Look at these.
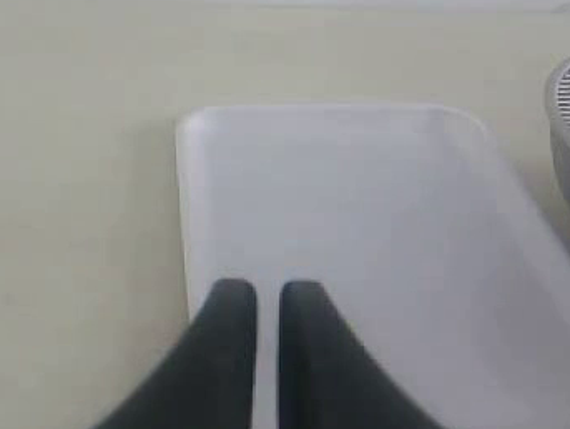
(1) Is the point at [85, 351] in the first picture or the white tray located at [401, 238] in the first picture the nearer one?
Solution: The point at [85, 351] in the first picture, it seems.
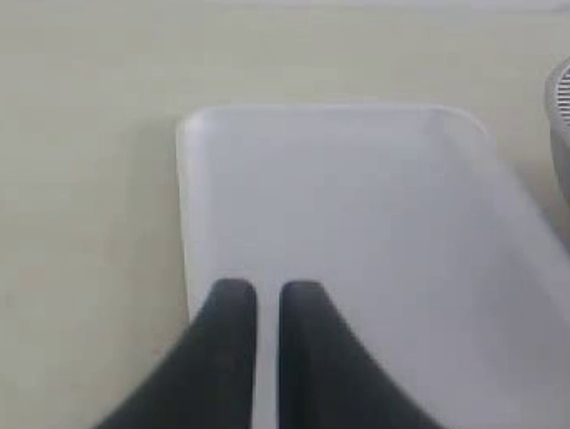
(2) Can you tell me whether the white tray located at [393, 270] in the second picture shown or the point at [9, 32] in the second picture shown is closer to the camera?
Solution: Pretty sure it's the white tray located at [393, 270] in the second picture shown.
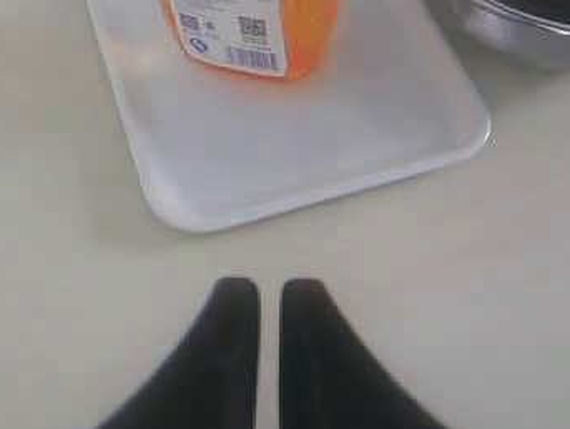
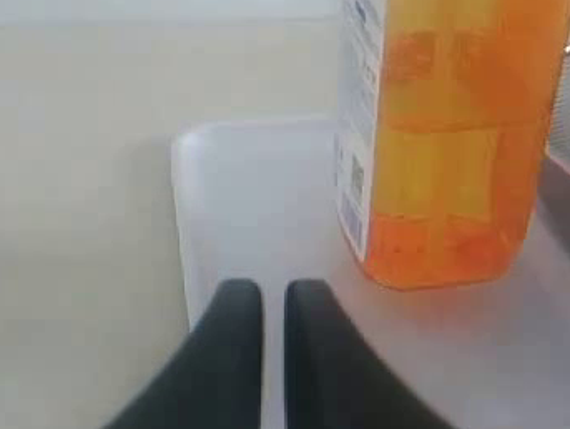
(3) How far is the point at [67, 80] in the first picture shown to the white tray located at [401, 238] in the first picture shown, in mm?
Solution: About 250 millimeters.
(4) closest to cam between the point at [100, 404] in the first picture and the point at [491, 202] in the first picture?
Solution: The closer one is the point at [100, 404] in the first picture.
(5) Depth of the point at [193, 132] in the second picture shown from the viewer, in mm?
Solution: Somewhere near 488 millimeters.
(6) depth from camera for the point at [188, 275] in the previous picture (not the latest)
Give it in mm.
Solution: It's about 406 millimeters away.
